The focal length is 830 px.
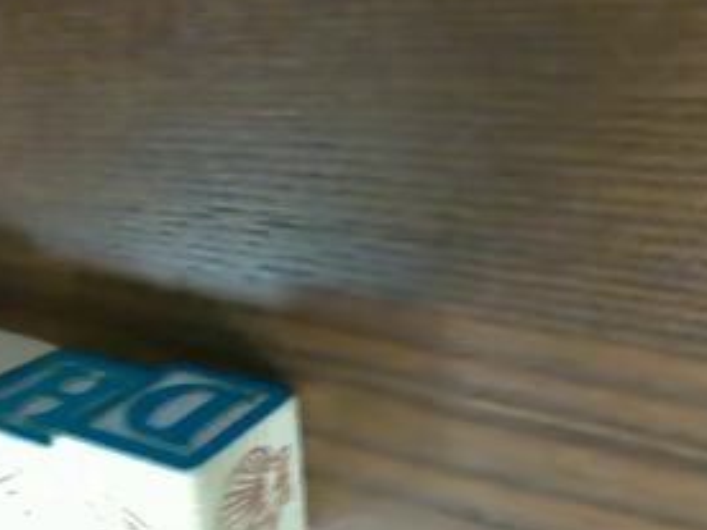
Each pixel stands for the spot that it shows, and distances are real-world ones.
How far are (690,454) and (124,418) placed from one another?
9.2 centimetres

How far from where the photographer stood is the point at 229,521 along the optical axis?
13.6cm

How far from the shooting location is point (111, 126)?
0.154m

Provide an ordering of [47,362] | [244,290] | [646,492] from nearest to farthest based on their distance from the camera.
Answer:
[646,492] → [244,290] → [47,362]

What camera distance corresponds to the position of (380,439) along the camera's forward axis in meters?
0.143

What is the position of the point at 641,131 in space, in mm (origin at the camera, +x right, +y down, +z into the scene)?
(37, -17, 105)

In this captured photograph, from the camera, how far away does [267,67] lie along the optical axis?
0.436 ft

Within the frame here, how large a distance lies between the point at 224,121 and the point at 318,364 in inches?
1.73

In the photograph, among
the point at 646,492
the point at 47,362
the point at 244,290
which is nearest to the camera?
the point at 646,492

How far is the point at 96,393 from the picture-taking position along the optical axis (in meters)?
0.155

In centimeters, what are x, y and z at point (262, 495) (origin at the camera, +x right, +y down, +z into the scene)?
(-1.6, 4.0, 14.4)

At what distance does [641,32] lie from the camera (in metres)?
0.102

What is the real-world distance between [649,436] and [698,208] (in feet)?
0.113

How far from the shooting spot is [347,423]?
14.6cm

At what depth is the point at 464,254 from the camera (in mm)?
124

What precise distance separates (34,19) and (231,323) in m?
0.065

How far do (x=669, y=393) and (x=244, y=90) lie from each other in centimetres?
8.0

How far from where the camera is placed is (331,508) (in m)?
0.154

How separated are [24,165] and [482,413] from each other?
0.103 metres

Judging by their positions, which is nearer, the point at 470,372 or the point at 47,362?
the point at 470,372

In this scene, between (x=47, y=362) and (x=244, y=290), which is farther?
(x=47, y=362)

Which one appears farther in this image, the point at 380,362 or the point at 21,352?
the point at 21,352

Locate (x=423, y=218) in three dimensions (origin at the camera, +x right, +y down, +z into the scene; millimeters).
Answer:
(11, -7, 126)
